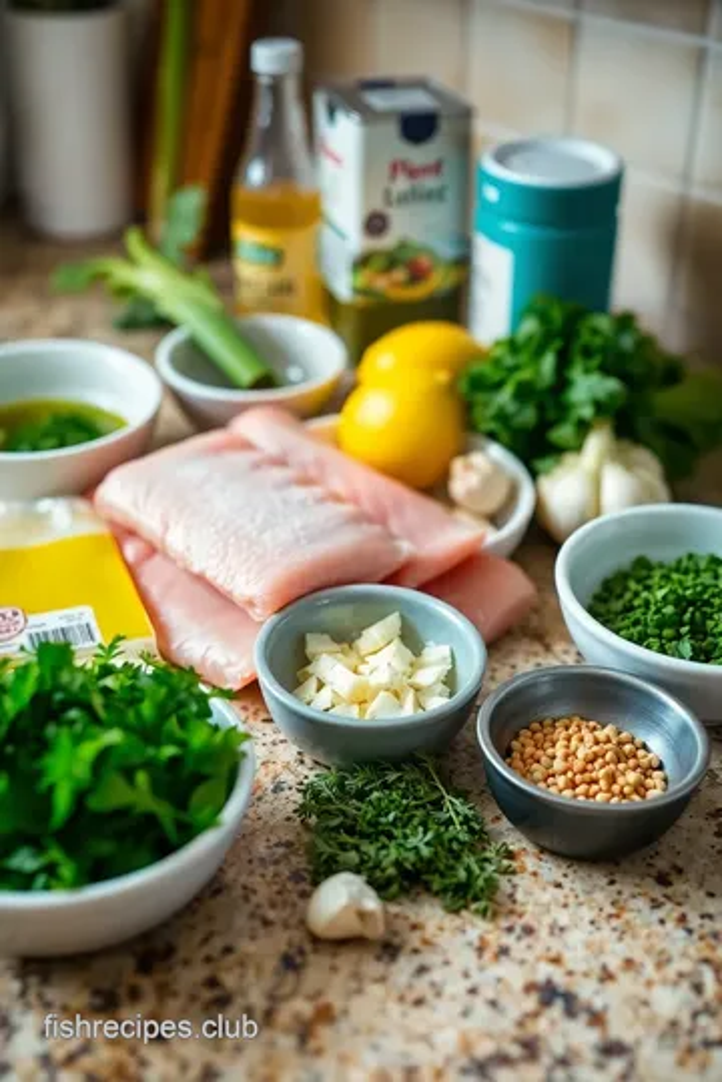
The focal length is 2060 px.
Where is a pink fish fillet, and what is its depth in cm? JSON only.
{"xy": [245, 523], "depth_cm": 103.7}
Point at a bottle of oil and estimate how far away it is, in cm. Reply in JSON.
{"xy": [277, 193], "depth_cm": 127.4}
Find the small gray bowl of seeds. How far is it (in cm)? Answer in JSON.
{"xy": [590, 758], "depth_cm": 92.9}
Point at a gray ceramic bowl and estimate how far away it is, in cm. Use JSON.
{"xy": [345, 628], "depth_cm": 100.5}
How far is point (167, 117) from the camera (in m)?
1.43
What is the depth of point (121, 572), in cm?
105.3
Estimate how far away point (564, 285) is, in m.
1.18
